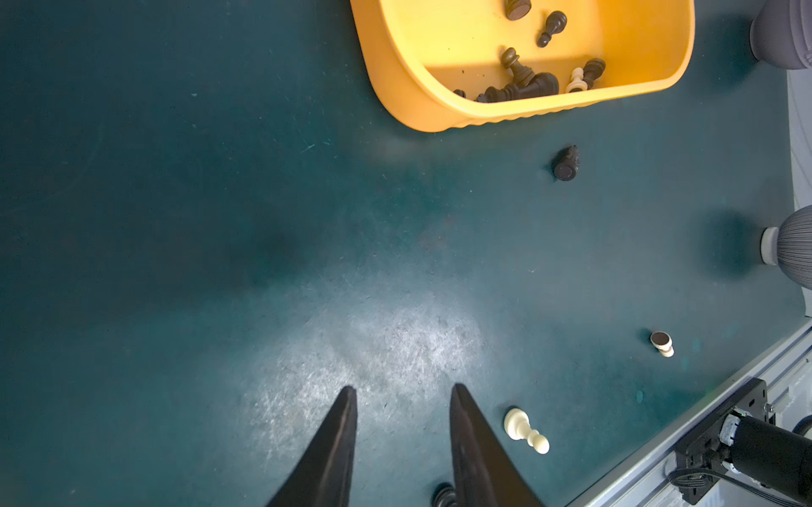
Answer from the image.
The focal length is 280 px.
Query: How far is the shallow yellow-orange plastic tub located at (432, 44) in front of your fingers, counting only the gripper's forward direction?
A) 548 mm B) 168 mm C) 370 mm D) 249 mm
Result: B)
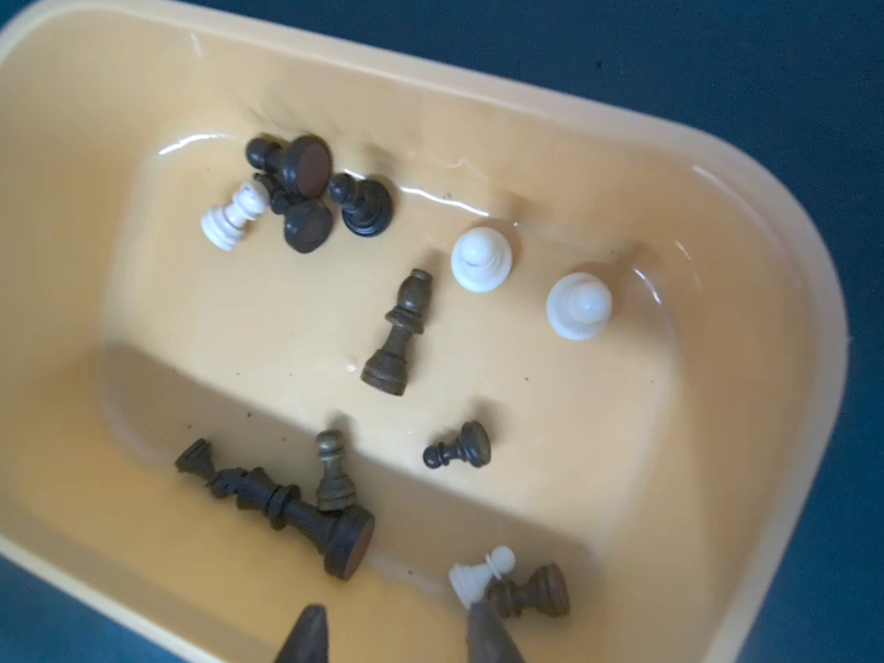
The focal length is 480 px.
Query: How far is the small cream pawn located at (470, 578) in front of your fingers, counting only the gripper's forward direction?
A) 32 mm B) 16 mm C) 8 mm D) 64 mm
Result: D)
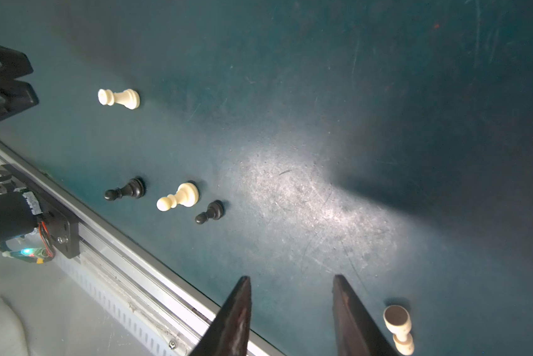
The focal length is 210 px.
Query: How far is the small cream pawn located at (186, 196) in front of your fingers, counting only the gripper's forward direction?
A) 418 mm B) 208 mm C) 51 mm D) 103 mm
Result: D)
